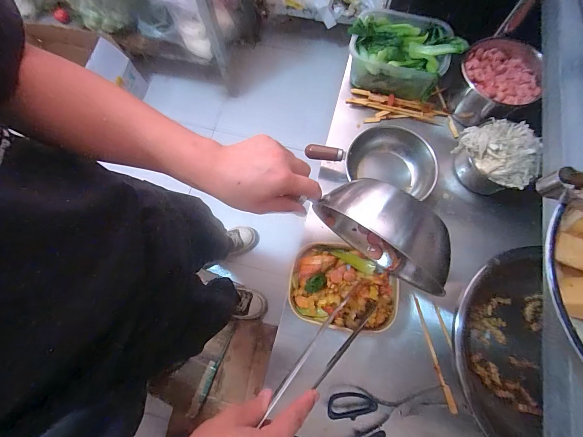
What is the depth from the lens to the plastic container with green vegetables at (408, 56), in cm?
61.8
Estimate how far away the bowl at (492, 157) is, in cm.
54.9
